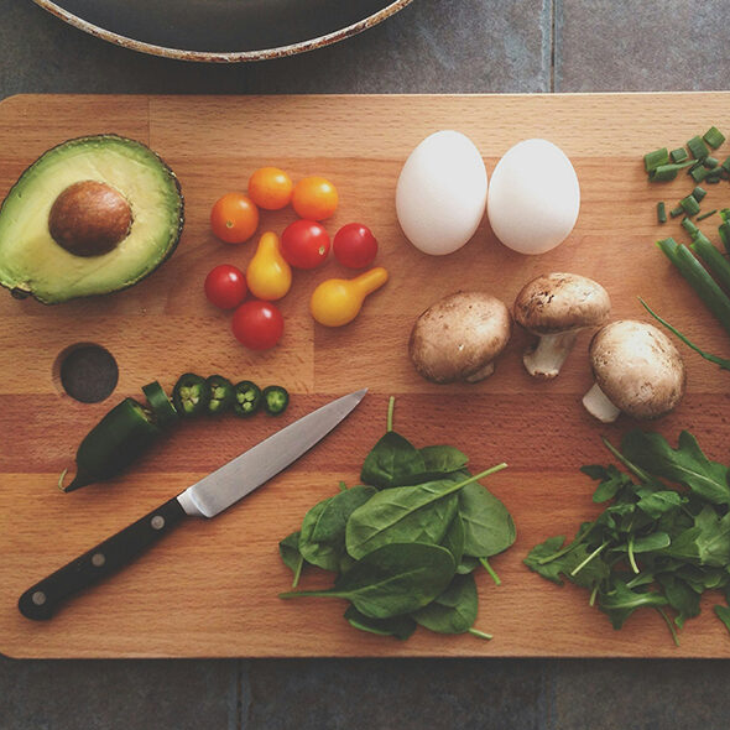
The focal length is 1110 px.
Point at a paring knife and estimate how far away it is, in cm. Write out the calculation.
Location: (187, 504)
Opposite edges: (21, 610), (365, 390)
Size in the image = √((365 - 21)² + (610 - 390)²) = 408 px
Real size ≈ 19.6 cm
Distance = focal length × real size / size in the image = 1110 × 19.6 / 408 = 53.3 cm
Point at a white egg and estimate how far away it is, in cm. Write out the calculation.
Location: (442, 193)
Opposite edges: (431, 254), (452, 131)
Size in the image = √((452 - 431)² + (254 - 131)²) = 125 px
Real size ≈ 5.7 cm
Distance = focal length × real size / size in the image = 1110 × 5.7 / 125 = 50.6 cm
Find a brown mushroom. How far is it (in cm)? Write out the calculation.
Location: (558, 317)
Opposite edges: (527, 371), (583, 276)
Size in the image = √((583 - 527)² + (371 - 276)²) = 110 px
Real size ≈ 5.1 cm
Distance = focal length × real size / size in the image = 1110 × 5.1 / 110 = 51.5 cm
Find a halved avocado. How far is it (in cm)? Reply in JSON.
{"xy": [85, 220], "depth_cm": 48.4}
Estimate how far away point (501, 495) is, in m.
0.542
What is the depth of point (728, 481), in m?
0.530
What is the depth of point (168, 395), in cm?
53.9
